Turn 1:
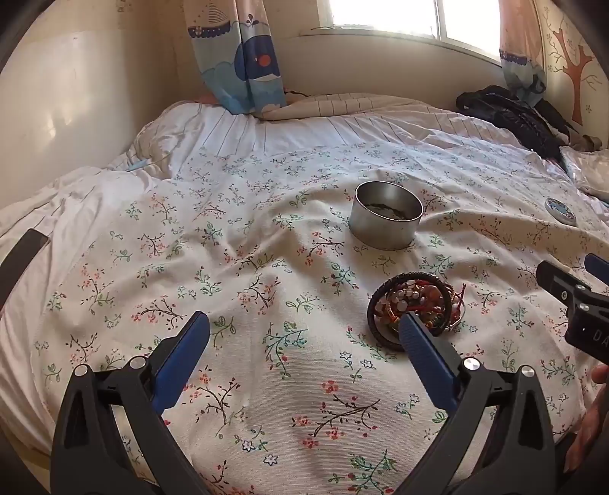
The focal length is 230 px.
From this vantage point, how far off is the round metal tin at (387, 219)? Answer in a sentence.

Its depth is about 0.27 m.

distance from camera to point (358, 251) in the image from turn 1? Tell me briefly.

Roughly 0.29 m from the viewpoint.

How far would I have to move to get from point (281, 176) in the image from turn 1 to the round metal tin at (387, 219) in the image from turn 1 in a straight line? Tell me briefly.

roughly 0.28 m

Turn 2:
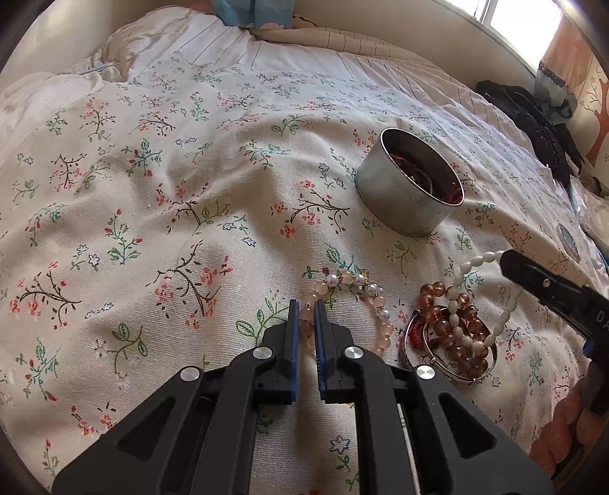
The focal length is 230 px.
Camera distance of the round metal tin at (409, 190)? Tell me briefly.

Close to 0.16 m.

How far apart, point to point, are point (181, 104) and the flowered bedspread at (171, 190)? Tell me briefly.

About 0.13 m apart.

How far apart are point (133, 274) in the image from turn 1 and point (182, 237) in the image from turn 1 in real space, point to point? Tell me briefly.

About 0.09 m, straight-line.

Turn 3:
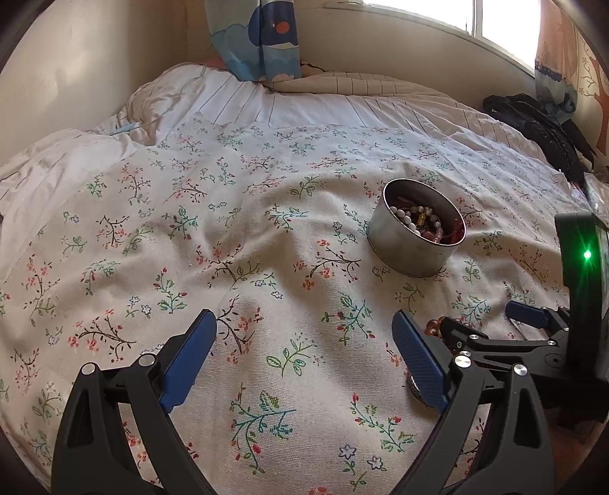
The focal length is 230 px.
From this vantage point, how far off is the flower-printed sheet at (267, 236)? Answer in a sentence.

The depth is 0.22 m.

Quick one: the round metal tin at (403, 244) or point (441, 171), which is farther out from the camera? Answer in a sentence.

Point (441, 171) is further.

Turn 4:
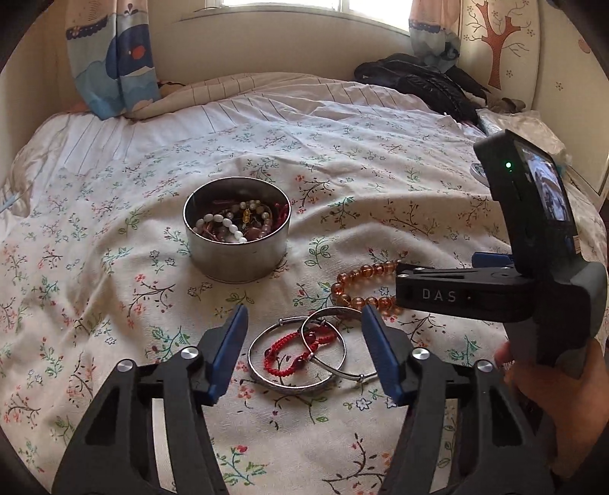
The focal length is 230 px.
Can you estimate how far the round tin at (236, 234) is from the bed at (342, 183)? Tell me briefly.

About 0.14 m, straight-line.

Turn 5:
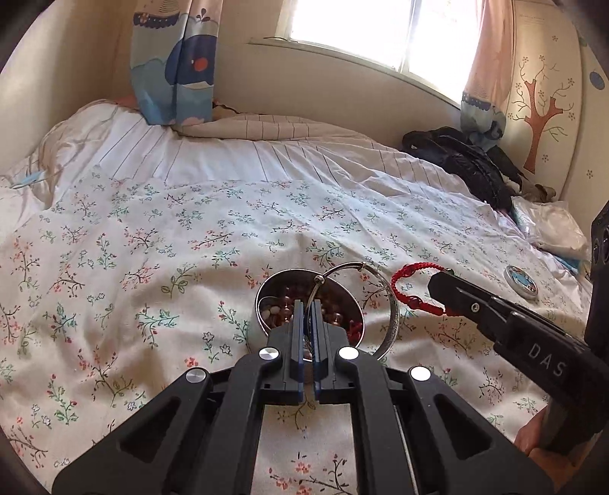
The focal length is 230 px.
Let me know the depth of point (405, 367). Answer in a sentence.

It's roughly 0.20 m from the lens.

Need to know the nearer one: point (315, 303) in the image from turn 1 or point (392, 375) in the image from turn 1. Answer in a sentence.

The nearer one is point (392, 375) in the image from turn 1.

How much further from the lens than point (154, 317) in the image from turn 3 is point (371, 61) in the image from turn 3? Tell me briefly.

0.58 m behind.

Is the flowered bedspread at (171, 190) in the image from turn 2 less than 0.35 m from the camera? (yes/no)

yes

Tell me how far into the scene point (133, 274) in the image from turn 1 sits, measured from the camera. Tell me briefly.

0.23 m, roughly.

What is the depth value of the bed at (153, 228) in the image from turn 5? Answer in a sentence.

The bed at (153, 228) in the image from turn 5 sits about 0.30 m away.

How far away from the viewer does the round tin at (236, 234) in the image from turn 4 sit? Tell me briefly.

Close to 0.21 m.

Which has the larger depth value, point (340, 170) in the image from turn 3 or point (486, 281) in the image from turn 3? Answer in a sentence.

Point (340, 170) in the image from turn 3 is further away.

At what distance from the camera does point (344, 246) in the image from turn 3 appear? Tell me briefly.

About 0.22 m.

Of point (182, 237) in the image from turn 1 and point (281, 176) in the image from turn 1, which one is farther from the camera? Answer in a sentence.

I think point (281, 176) in the image from turn 1.

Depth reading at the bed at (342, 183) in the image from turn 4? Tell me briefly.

About 0.27 m.

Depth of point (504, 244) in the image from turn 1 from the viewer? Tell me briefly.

Roughly 0.26 m.

